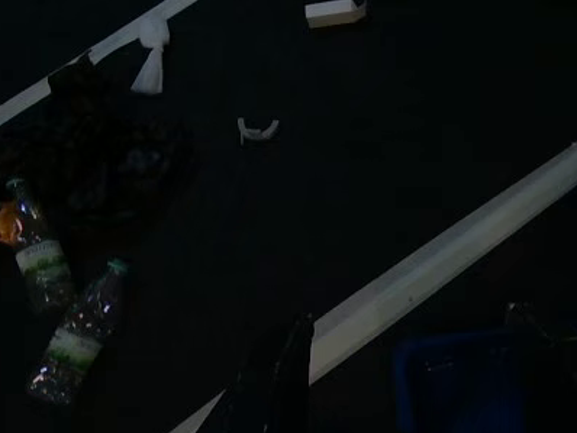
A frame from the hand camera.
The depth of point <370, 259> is 30.2 inches.
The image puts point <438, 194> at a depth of 30.3 inches.
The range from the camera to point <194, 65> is 37.4 inches.
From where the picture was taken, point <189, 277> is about 33.0 inches away.
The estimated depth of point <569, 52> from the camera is 30.7 inches.
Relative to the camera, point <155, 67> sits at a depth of 38.0 inches.
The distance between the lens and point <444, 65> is 32.6 inches.
